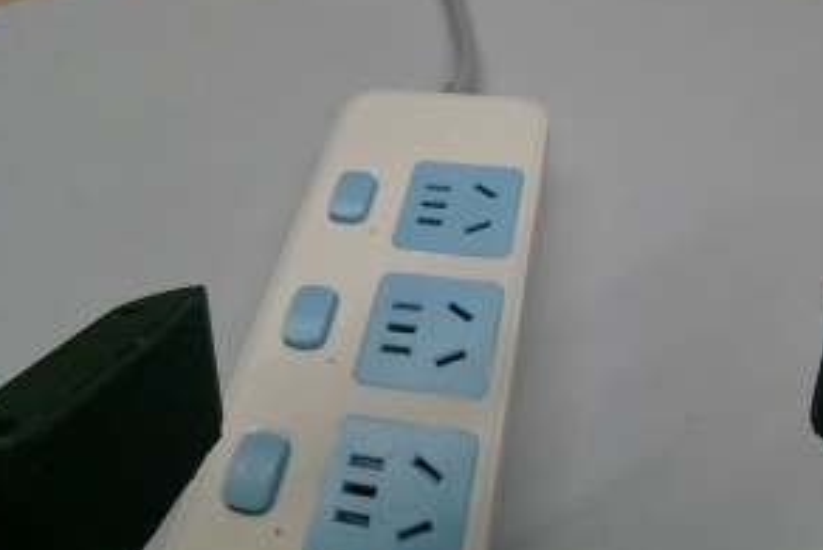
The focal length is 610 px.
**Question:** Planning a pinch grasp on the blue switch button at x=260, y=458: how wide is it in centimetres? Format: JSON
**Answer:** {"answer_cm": 1.2}

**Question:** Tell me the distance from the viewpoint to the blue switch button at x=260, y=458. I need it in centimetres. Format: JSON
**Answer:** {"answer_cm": 14.3}

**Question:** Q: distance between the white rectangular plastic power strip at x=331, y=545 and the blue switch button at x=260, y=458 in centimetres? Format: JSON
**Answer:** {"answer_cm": 2.7}

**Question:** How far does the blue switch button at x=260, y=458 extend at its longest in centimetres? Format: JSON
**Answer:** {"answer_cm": 1.9}

